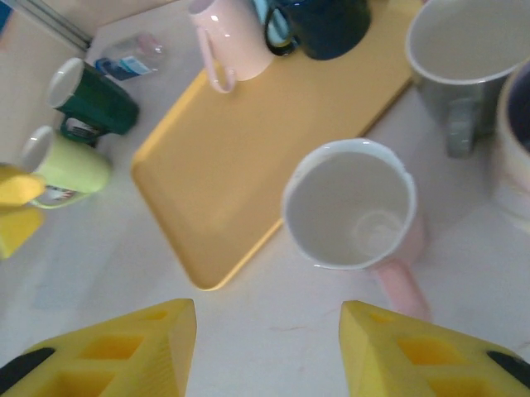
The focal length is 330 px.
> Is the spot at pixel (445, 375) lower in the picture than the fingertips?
Yes.
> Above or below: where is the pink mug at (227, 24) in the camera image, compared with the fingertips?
In the camera image, the pink mug at (227, 24) is above the fingertips.
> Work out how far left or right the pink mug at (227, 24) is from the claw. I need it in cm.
Roughly 4.6 cm to the left.
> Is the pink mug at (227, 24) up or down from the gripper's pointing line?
It's up in the gripper's frame.
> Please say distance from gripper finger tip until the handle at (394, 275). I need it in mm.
About 113 mm from the handle at (394, 275).
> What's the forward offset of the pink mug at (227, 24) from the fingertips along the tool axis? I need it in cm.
Estimated 34.7 cm.
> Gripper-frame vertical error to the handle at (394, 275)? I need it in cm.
Move 4.7 cm down.
